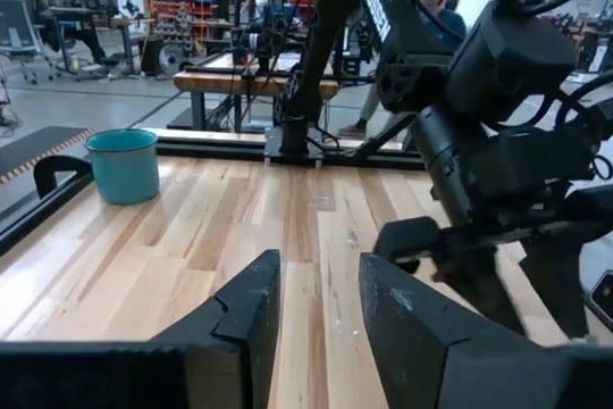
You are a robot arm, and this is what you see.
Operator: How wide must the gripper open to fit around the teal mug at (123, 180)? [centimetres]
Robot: Probably around 9.6cm.
